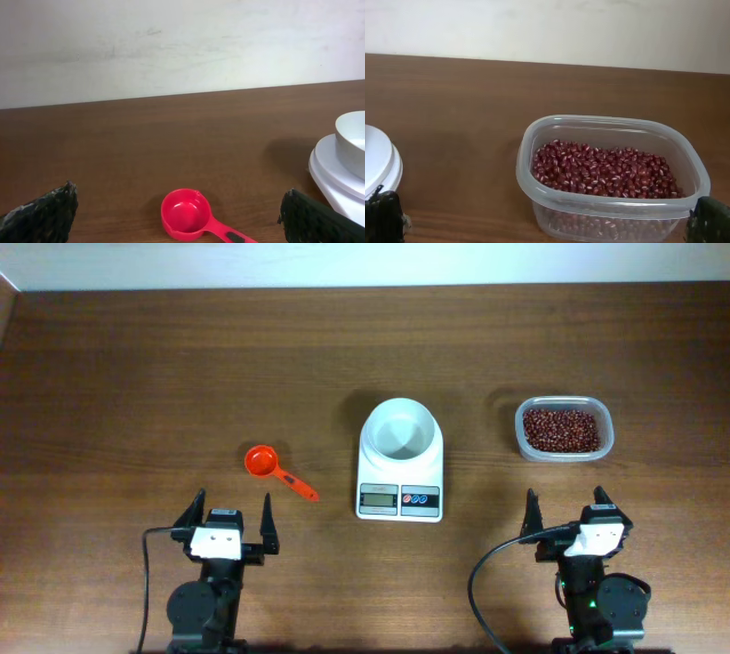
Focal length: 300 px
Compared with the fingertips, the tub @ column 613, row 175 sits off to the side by 6 cm right.
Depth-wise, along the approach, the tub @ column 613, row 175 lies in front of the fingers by 15 cm.
